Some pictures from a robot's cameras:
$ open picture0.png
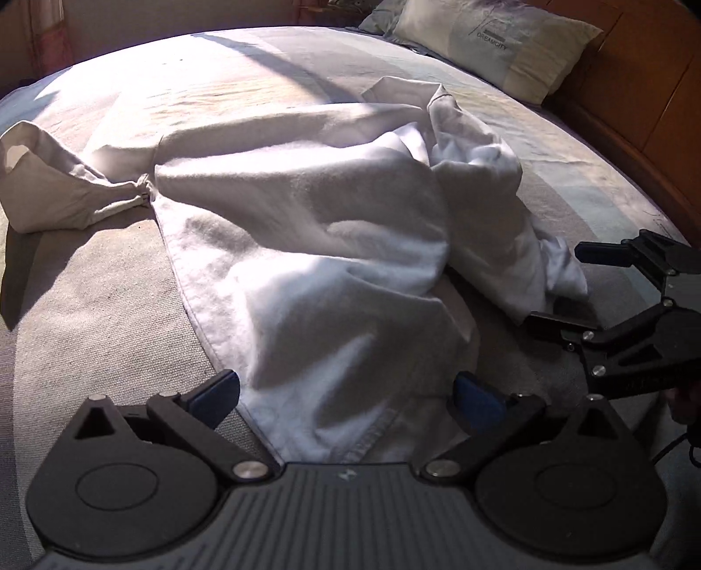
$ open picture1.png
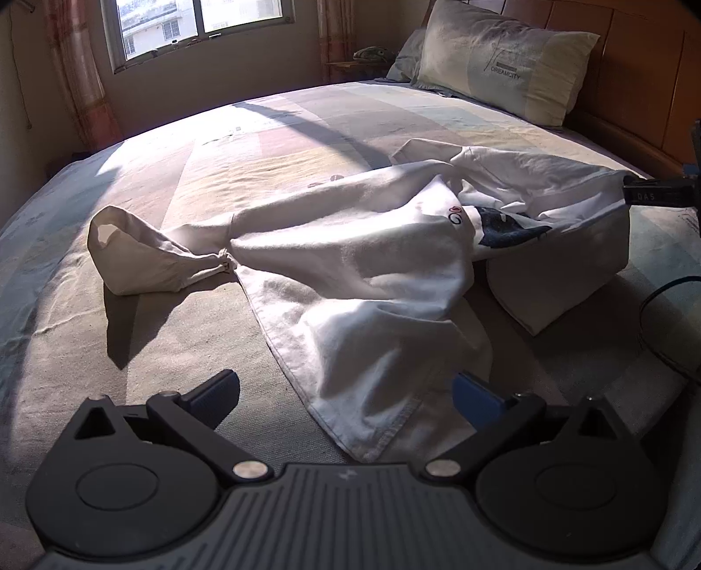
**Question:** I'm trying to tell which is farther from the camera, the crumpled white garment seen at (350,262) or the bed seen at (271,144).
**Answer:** The bed.

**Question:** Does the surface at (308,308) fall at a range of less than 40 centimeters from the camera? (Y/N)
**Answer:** Y.

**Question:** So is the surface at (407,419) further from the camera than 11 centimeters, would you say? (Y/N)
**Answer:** Y.

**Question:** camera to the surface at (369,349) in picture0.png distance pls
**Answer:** Roughly 13.2 centimeters.

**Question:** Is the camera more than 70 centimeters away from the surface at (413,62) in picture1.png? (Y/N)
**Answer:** Y.

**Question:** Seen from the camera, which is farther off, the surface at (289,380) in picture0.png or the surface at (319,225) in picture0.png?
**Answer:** The surface at (319,225) in picture0.png.

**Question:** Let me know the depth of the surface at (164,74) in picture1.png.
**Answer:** Roughly 169.8 centimeters.

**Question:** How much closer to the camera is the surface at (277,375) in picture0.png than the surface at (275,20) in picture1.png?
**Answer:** 161.3 centimeters.

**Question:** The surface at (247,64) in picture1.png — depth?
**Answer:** Roughly 187.3 centimeters.

